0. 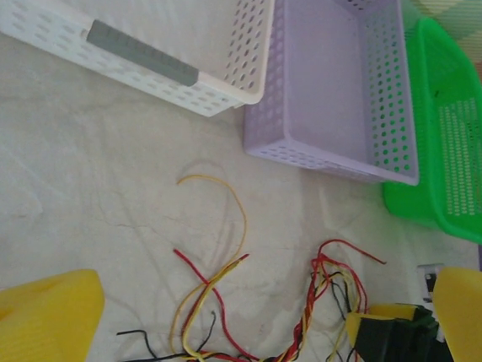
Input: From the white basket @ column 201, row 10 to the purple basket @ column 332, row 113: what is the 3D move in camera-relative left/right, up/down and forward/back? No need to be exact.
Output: 174 millimetres right, 103 millimetres down and 117 millimetres forward
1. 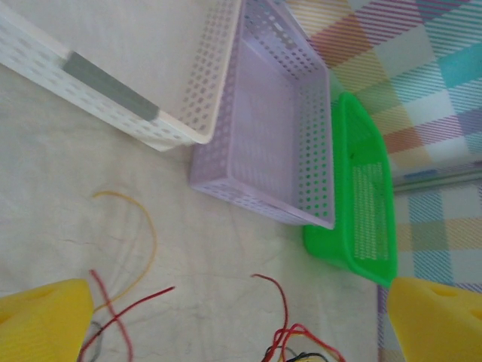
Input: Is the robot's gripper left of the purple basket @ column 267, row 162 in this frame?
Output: yep
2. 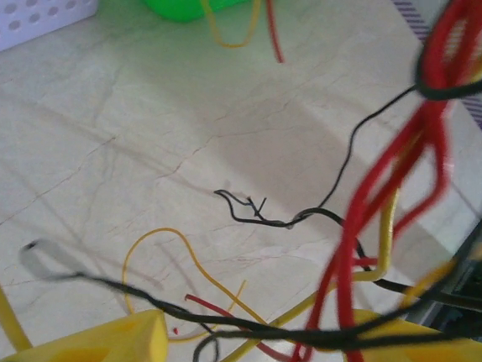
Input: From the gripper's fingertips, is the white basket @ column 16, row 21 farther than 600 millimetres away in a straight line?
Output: nope
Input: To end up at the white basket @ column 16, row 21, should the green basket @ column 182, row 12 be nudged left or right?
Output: left
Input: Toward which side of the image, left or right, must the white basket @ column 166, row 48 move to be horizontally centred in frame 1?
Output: right
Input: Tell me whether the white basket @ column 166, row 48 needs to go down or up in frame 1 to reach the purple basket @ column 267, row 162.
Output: down
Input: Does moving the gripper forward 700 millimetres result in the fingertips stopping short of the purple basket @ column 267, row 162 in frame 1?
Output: nope
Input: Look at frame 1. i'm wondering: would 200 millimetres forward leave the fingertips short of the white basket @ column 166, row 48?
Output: yep
